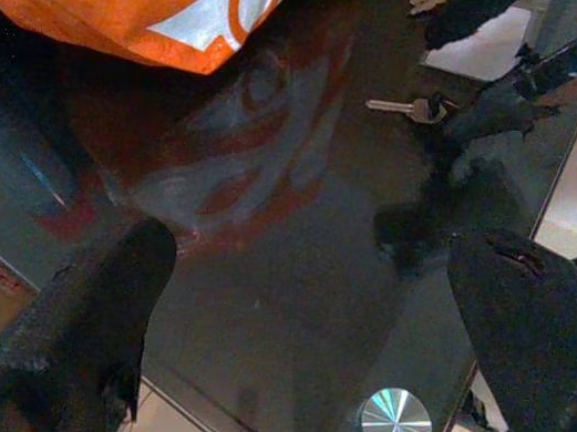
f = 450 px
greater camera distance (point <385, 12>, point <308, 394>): Point <385, 12>.
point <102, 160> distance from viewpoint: 25.6 centimeters.
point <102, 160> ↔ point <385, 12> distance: 20.2 centimeters.
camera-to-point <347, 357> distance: 19.7 centimeters.
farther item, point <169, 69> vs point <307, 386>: Point <169, 69>.
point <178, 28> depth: 24.1 centimeters.
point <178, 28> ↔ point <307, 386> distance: 19.4 centimeters.
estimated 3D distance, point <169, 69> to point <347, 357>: 20.6 centimeters.
